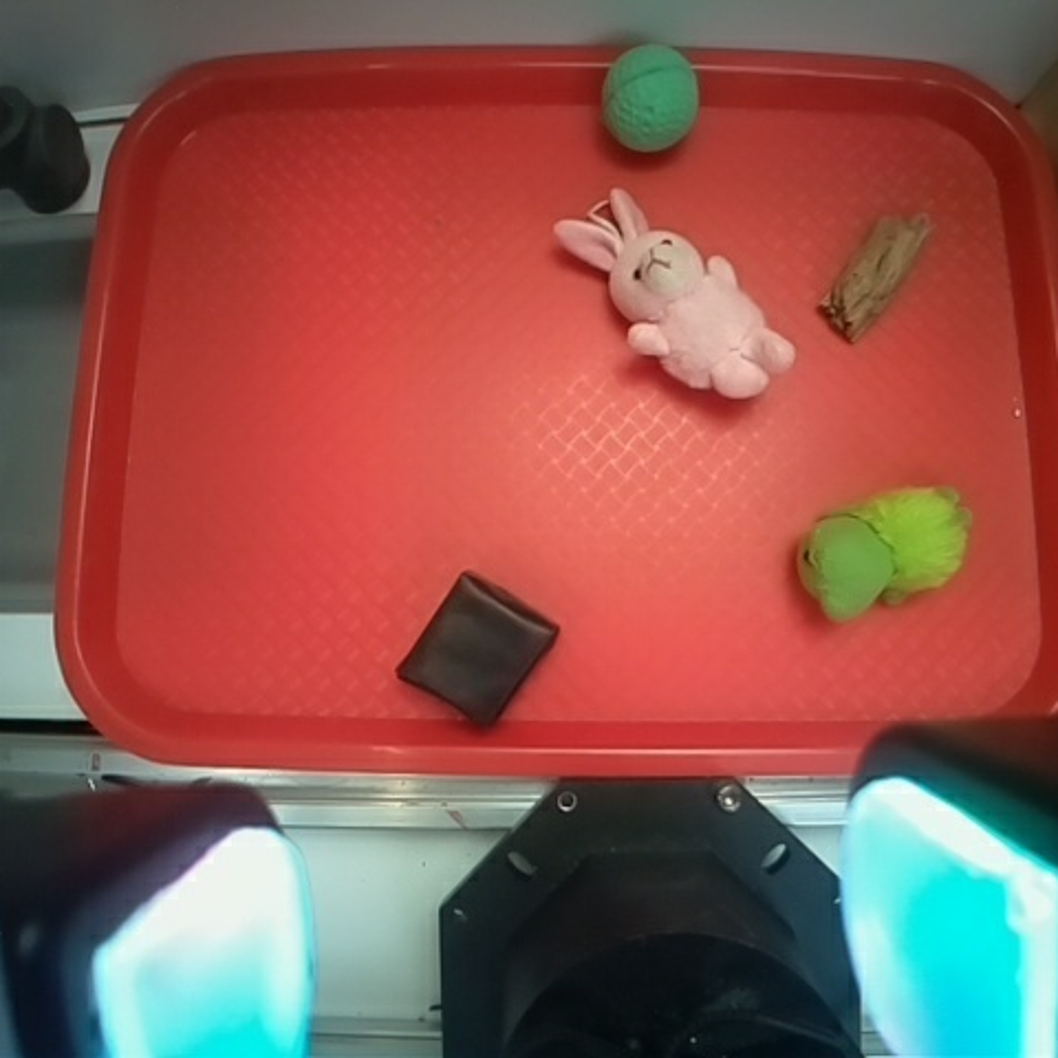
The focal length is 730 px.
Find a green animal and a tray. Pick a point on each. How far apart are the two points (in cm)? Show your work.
Green animal: pixel (880, 552), depth: about 26.9 cm
Tray: pixel (353, 439), depth: about 29.8 cm
Offset across the image: about 21.0 cm
Depth offset = 29.8 - 26.9 = 2.9 cm
Straight-line distance = sqrt(offset across the image^2 + depth offset^2) = sqrt(21.0^2 + 2.9^2) = 21.2 cm
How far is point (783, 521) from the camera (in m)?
0.300
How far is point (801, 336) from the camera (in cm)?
30.9
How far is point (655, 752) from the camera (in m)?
0.271
